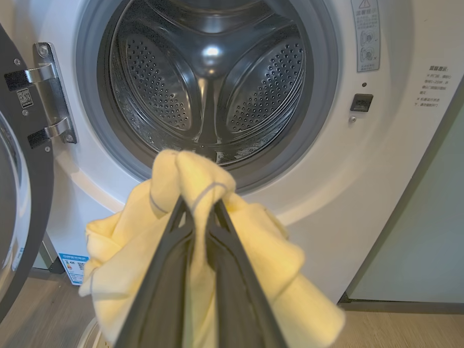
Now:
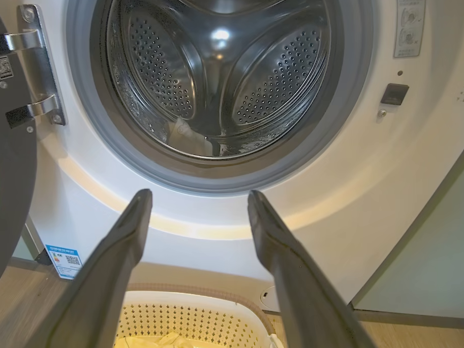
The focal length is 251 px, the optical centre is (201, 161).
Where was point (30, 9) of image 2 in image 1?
[45, 47]
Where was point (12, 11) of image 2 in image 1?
[29, 49]
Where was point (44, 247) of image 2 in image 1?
[58, 256]
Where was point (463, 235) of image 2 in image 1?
[439, 224]
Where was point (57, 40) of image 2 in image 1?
[68, 70]
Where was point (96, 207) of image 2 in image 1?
[106, 216]
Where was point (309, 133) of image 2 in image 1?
[291, 140]
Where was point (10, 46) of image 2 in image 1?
[30, 79]
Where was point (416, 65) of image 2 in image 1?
[378, 77]
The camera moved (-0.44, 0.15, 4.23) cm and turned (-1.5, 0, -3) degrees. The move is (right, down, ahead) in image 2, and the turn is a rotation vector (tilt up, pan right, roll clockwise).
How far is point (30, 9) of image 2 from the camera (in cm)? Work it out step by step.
In image 1: (45, 47)
Lens distortion: too large to triangulate
Depth: about 25.4 cm
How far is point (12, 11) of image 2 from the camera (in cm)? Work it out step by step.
In image 1: (29, 49)
Lens distortion: too large to triangulate
Depth: about 25.3 cm
